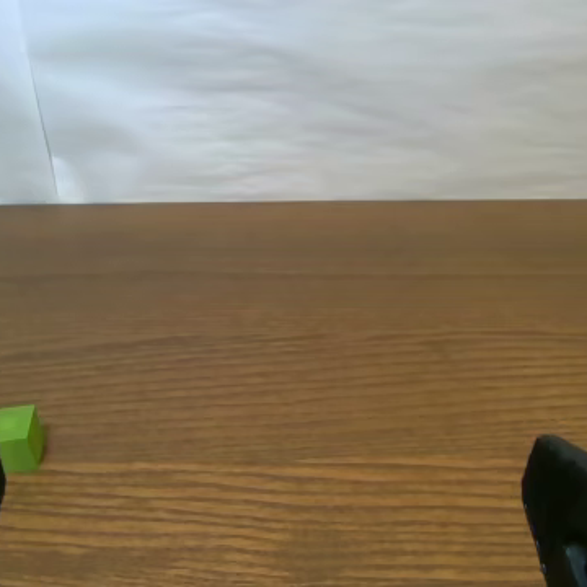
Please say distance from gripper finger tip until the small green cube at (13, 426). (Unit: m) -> about 0.250 m
